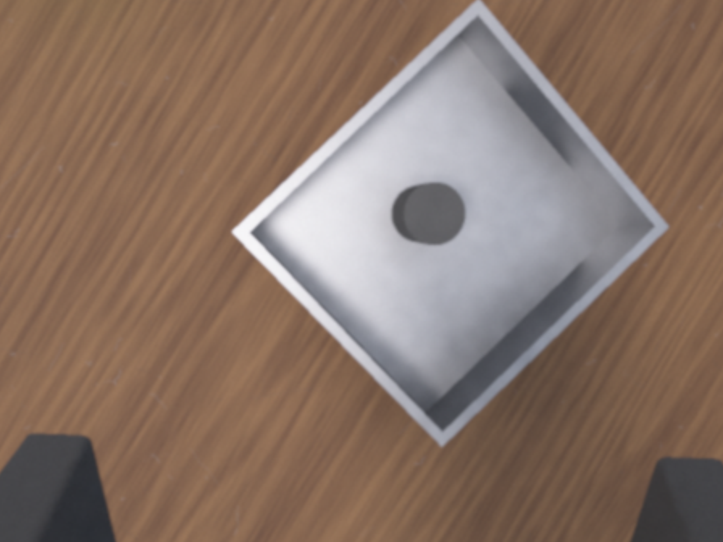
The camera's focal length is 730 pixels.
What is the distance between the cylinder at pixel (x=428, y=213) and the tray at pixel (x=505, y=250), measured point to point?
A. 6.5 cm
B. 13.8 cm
A.
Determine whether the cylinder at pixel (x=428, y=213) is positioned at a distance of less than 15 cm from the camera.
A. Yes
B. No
B.
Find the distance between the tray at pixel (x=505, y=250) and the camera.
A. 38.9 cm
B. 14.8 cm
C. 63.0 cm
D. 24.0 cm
A.
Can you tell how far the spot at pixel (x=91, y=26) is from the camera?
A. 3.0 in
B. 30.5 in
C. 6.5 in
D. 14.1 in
D.
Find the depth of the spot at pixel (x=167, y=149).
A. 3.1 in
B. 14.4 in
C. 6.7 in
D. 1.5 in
B.
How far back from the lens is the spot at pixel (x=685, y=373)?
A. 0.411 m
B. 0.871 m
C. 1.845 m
A.
